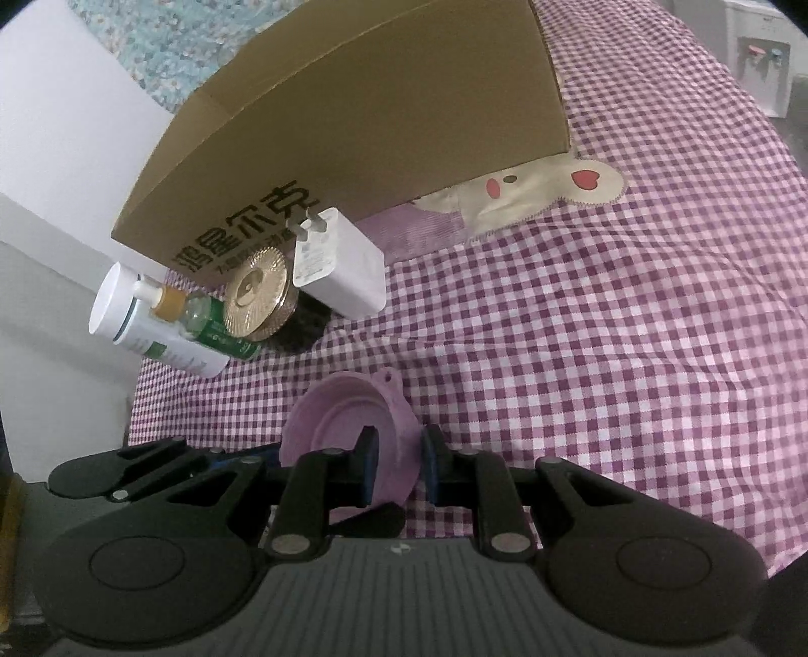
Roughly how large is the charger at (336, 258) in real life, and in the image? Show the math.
True size ≈ 5.7 cm
Opposite edges: (332, 207), (342, 315)
Size in pixels = sqrt((342 - 332)^2 + (315 - 207)^2) = 108 px
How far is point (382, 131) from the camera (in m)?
0.170
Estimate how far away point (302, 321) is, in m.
0.207
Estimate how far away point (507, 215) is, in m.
0.185
